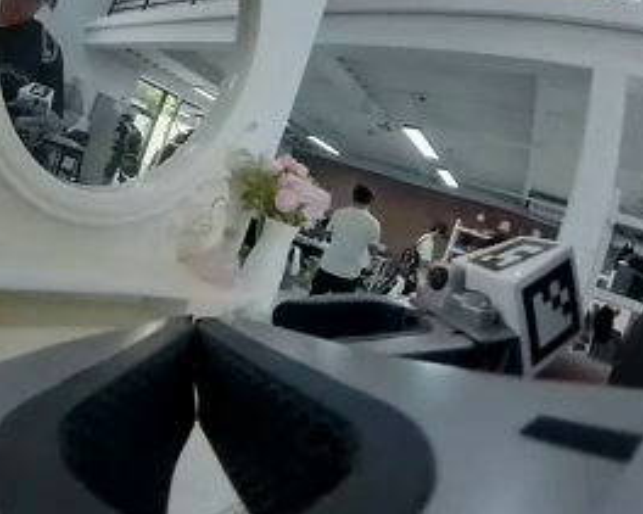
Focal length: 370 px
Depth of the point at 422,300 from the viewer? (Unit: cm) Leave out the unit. 29.6
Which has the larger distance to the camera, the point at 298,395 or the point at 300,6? point at 300,6
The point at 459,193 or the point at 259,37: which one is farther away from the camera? point at 459,193
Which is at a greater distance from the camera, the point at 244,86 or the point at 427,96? point at 427,96
